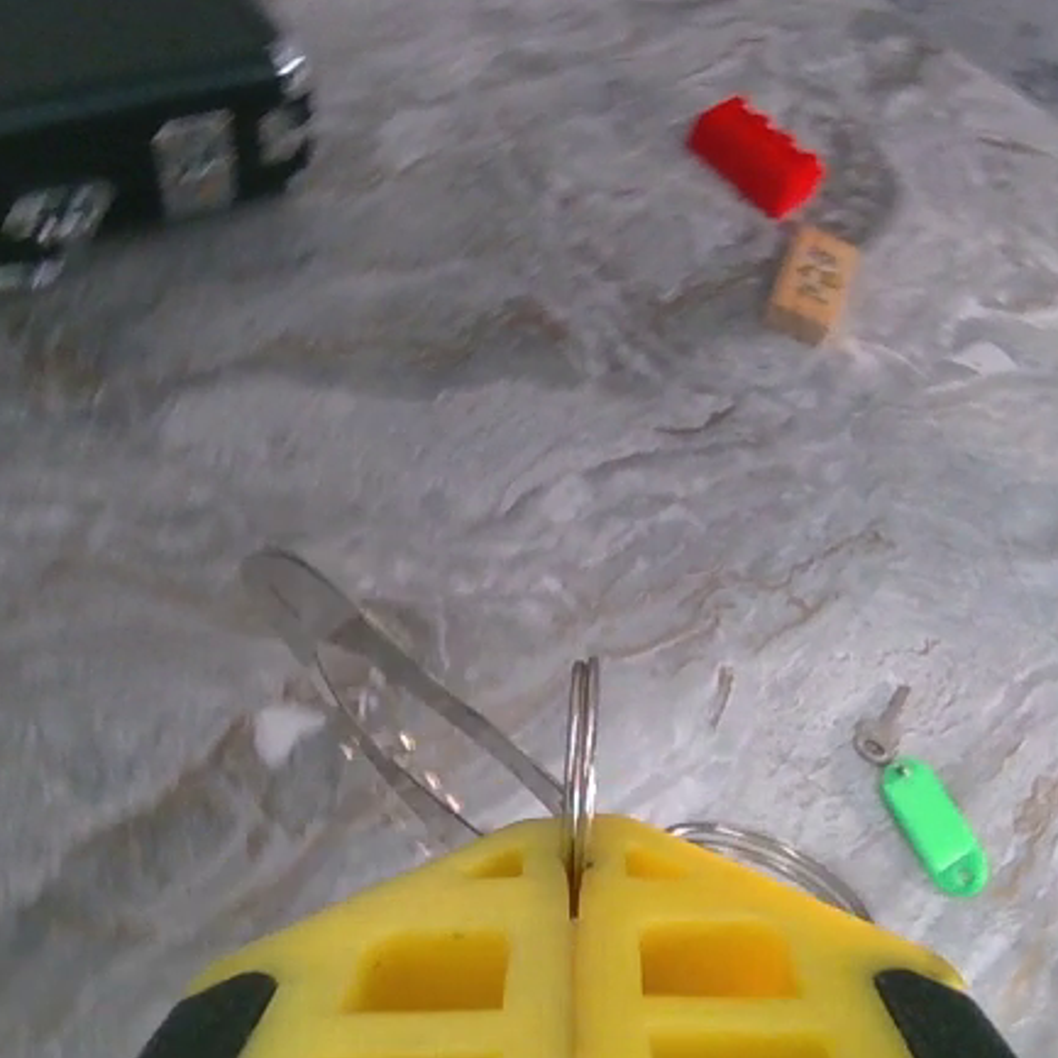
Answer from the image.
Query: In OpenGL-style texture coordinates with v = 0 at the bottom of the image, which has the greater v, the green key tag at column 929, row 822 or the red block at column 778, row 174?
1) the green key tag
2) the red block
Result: 2) the red block
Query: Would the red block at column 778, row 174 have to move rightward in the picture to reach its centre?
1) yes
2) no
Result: 2) no
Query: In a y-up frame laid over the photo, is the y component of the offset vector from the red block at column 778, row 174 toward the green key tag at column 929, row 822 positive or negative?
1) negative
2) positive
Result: 1) negative
